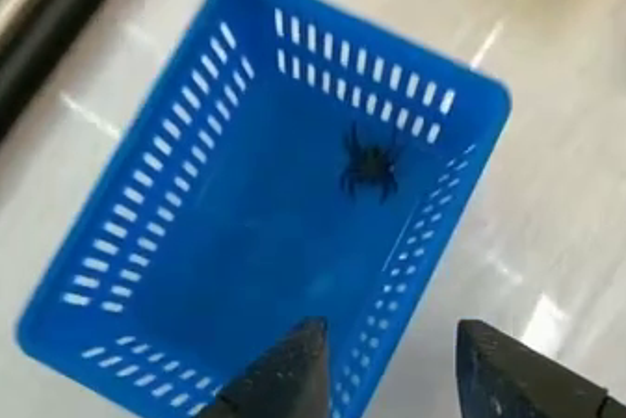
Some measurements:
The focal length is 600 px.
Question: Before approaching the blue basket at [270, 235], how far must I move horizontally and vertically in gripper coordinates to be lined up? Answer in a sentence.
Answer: Move 0.040 m left and 0.029 m down.

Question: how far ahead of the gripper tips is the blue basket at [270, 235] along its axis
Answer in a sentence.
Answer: The blue basket is 0.144 m ahead.

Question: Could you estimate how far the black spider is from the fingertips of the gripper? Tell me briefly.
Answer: Something like 0.154 m.

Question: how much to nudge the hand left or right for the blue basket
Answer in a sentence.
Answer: It comes to 0.040 m left.

